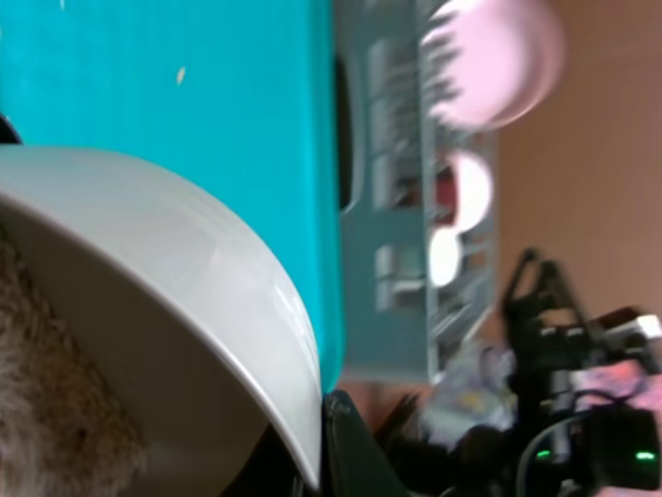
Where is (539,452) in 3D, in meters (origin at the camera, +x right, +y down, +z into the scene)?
(0.205, 0.200, 0.443)

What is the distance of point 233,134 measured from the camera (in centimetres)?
30.6

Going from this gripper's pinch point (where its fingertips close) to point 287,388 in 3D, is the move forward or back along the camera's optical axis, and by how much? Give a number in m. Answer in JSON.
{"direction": "back", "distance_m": 0.021}

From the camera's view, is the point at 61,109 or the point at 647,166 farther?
the point at 647,166

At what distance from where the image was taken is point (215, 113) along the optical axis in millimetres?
288

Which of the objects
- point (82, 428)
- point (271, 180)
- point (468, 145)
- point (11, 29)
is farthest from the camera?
point (468, 145)

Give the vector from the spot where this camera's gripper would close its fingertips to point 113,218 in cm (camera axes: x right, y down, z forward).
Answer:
(-3.1, -3.9, -2.6)

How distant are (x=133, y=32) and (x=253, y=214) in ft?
0.450

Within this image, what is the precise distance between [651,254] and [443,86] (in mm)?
564

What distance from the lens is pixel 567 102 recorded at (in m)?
0.912

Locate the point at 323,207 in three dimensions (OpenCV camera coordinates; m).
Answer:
(-0.007, -0.038, 0.420)

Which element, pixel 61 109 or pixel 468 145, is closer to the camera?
pixel 61 109

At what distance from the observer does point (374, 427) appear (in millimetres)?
545

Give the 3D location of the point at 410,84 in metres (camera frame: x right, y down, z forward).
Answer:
(0.072, -0.150, 0.412)

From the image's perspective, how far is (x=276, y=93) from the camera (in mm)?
355

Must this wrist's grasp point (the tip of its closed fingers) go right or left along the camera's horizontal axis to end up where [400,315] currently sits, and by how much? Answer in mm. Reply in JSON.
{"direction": "right", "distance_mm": 68}

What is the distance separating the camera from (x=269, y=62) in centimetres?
34.7

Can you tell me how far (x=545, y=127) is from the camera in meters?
0.930

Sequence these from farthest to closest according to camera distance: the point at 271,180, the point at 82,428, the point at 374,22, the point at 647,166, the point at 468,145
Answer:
the point at 647,166, the point at 468,145, the point at 374,22, the point at 271,180, the point at 82,428

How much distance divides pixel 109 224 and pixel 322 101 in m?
0.372

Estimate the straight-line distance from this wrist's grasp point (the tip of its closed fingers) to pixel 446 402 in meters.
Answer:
1.047

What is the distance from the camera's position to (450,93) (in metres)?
0.627

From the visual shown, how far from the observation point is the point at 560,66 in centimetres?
91.5

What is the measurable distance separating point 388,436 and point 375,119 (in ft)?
1.216

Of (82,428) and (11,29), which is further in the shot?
(11,29)

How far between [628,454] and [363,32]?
462 millimetres
